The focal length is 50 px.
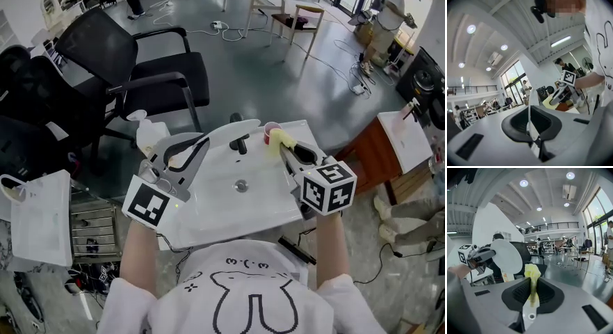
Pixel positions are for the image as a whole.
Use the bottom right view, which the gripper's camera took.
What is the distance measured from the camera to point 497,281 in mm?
1122

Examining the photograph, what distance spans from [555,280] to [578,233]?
21.442ft

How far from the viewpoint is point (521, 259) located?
15.5cm

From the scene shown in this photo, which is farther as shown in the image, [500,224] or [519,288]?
[500,224]

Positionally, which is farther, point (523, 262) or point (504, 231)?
point (504, 231)

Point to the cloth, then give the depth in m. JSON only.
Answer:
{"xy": [532, 276], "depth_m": 0.089}

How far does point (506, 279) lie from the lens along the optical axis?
37.5cm

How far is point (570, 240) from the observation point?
5.466 ft

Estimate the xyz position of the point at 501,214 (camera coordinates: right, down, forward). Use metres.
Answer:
(-1.903, -2.342, 2.575)

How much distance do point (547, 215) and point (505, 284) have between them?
276.09 inches

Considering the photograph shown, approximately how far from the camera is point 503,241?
0.14 m

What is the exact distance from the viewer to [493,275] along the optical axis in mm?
752

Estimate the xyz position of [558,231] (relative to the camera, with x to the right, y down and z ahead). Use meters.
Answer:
(3.182, -2.279, 4.825)

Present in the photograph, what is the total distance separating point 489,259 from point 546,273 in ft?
5.25

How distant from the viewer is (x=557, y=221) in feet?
15.72

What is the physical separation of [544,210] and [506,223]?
15.953 feet

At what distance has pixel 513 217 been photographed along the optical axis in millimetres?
5975
